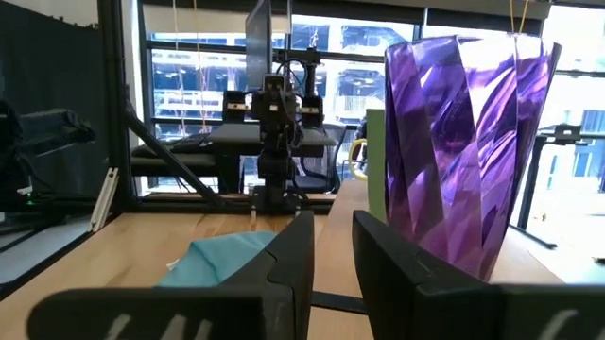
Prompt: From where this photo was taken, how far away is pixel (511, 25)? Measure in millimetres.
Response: 3766 mm

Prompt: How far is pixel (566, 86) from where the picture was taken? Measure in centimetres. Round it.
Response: 343 cm

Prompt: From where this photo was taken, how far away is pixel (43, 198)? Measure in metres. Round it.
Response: 0.74 m

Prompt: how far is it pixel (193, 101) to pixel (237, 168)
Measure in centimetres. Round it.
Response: 287 cm

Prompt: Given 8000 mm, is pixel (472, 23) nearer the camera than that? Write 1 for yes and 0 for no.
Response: 1

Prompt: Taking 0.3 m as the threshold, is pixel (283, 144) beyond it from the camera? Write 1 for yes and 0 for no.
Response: 1

